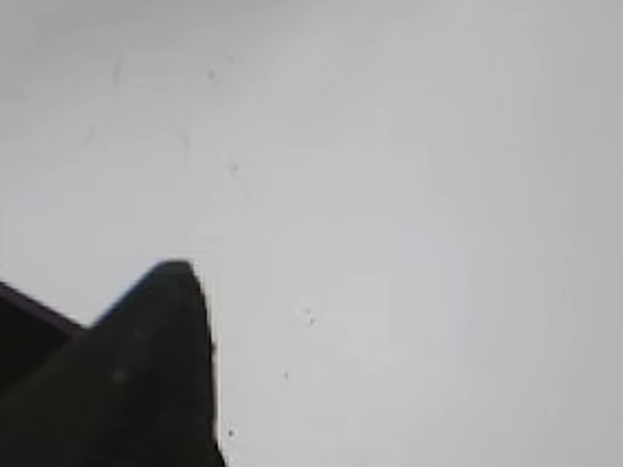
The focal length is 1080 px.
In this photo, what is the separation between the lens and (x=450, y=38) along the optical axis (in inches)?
17.35

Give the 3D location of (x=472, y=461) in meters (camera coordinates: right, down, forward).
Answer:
(0.051, 0.071, 0.347)

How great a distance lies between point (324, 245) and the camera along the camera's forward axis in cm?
39.3

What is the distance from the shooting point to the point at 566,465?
1.125ft

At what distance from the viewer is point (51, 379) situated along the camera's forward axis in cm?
9.7

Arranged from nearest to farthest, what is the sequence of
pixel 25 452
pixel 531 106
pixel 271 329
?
pixel 25 452 → pixel 271 329 → pixel 531 106

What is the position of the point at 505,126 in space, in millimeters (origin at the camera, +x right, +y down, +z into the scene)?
(75, -41, 414)

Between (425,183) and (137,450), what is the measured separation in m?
0.311

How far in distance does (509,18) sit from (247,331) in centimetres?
17.4

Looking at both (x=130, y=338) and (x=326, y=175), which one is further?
(x=326, y=175)

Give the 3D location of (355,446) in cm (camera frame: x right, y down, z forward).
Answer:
(1.5, 6.7, 35.4)

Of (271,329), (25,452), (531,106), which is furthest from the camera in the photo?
(531,106)

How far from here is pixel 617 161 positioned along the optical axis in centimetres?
40.1

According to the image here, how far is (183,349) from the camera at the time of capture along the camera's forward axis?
0.111m

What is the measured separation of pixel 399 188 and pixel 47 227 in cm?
12.7

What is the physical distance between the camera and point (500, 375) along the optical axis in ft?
1.184

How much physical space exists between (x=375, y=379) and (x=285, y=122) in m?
0.114

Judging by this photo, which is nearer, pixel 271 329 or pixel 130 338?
pixel 130 338

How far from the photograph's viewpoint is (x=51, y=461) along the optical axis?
0.085 metres

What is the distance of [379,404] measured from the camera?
14.18 inches

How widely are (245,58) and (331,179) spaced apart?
0.233 ft
